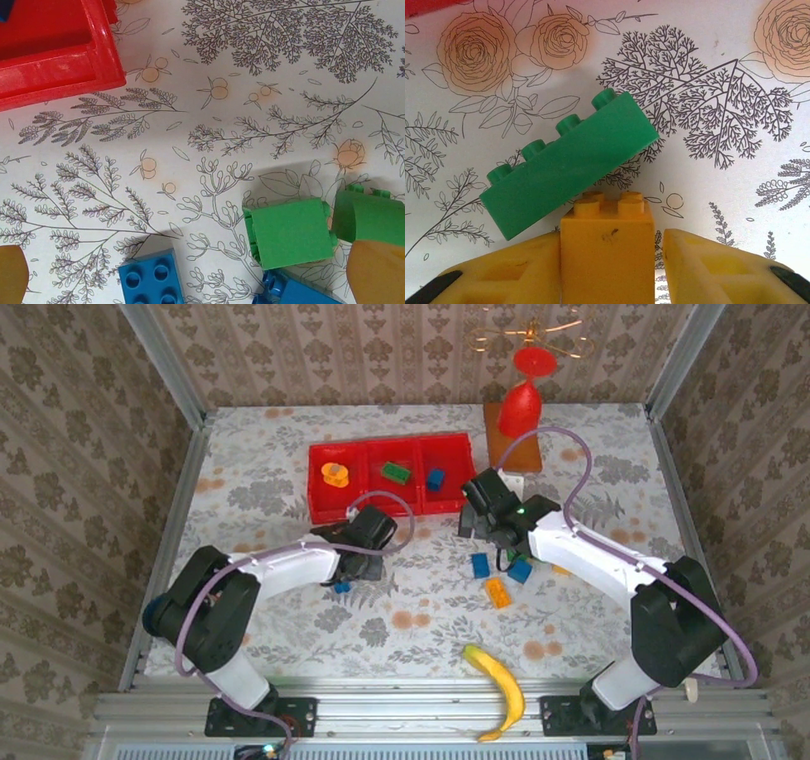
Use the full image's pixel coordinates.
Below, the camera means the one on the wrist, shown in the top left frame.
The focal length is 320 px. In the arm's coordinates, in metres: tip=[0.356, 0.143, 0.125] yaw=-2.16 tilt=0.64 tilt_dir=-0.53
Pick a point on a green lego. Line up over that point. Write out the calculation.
Green lego: at (288, 233)
Spot straight below the gripper: (195, 229)
Error right in the image ≈ 0.050 m
Error up in the image ≈ 0.000 m
Image right, in the arm's axes = (cos(yaw), sin(yaw)) = (cos(-2.16), sin(-2.16)) = (-0.556, -0.831)
Image up, in the arm's axes = (-sin(yaw), cos(yaw)) = (0.831, -0.556)
Move = error right × image right + error up × image up = 0.050 × (-0.556, -0.831) + 0.000 × (0.831, -0.556) = (-0.028, -0.042) m
New position = tip + move = (0.356, 0.143) + (-0.028, -0.042) = (0.328, 0.101) m
Length of the move = √((-0.028)² + (-0.042)²) = 0.050 m
Lined up already (within 0.02 m)? 0.050 ≥ 0.02, so no
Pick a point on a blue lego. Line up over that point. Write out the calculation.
Blue lego: at (154, 291)
Spot straight below the gripper: (195, 229)
Error right in the image ≈ -0.022 m
Error up in the image ≈ -0.032 m
Image right, in the arm's axes = (cos(yaw), sin(yaw)) = (cos(-2.16), sin(-2.16)) = (-0.556, -0.831)
Image up, in the arm's axes = (-sin(yaw), cos(yaw)) = (0.831, -0.556)
Move = error right × image right + error up × image up = -0.022 × (-0.556, -0.831) + (-0.032) × (0.831, -0.556) = (-0.014, 0.036) m
New position = tip + move = (0.356, 0.143) + (-0.014, 0.036) = (0.342, 0.179) m
Length of the move = √((-0.014)² + 0.036²) = 0.039 m
Lined up already (within 0.02 m)? 0.039 ≥ 0.02, so no
